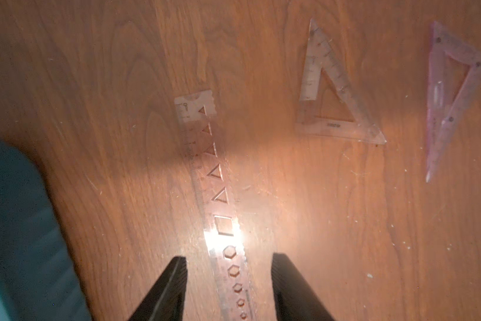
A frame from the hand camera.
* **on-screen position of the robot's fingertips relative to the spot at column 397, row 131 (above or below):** below
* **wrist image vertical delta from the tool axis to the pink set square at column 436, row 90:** up: 2.0 in
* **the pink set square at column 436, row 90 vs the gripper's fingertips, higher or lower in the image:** higher
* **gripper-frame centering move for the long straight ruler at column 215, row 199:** left: 0.6 in and down: 1.2 in
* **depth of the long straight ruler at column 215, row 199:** 6.9 in
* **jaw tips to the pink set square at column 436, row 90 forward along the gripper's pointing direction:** 4.6 in
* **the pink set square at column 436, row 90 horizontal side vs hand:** right
